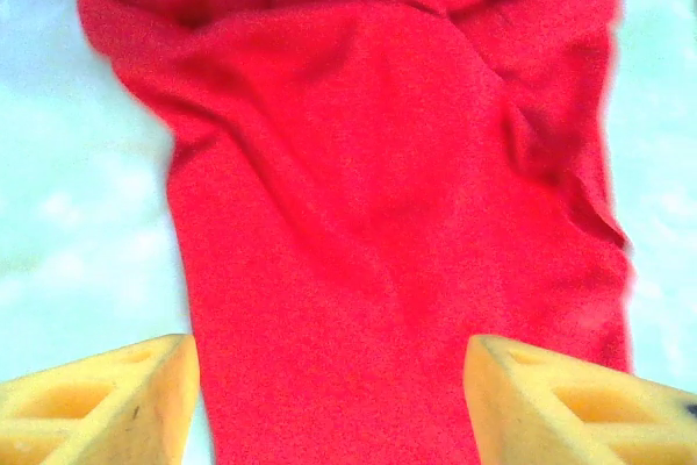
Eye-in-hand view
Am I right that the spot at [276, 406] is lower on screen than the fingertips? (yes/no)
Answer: Yes.
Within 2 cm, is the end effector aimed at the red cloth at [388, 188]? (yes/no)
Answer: No
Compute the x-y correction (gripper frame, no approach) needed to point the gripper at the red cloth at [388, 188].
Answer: Right 24 mm, down 25 mm.
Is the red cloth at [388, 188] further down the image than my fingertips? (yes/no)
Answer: No.
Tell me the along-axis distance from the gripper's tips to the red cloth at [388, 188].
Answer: Approximately 104 mm.
